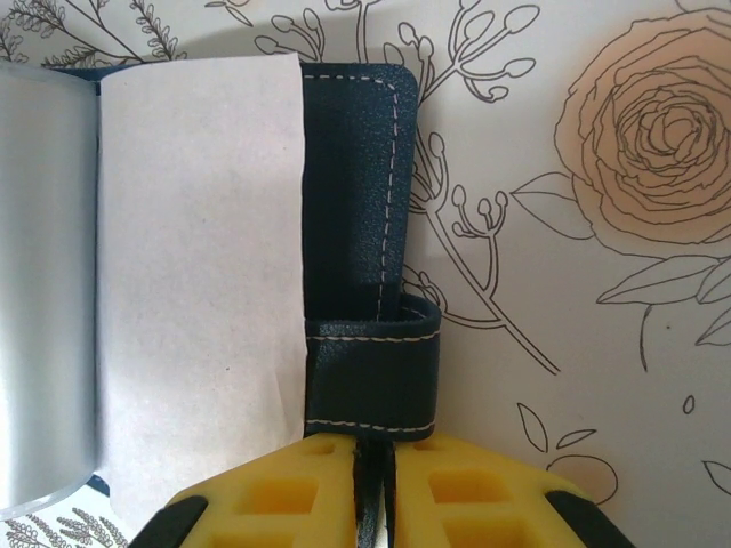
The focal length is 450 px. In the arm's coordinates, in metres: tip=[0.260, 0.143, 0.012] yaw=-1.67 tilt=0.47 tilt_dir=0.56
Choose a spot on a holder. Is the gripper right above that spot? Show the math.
Holder: at (354, 227)
Going straight down, the gripper lands at: (374, 443)
Gap right in the image ≈ -0.001 m
Gap up in the image ≈ 0.045 m
Image right, in the arm's axes = (cos(yaw), sin(yaw)) = (cos(-1.67), sin(-1.67)) = (-0.099, -0.995)
Image up, in the arm's axes = (-sin(yaw), cos(yaw)) = (0.995, -0.099)
Move = gap right × image right + gap up × image up = -0.001 × (-0.099, -0.995) + 0.045 × (0.995, -0.099) = (0.045, -0.003) m
Goal = tip + move = (0.260, 0.143) + (0.045, -0.003) = (0.305, 0.140) m
Length of the move = √(0.045² + (-0.003)²) = 0.045 m
Lined up (within 0.02 m)? 0.045 ≥ 0.02, so no
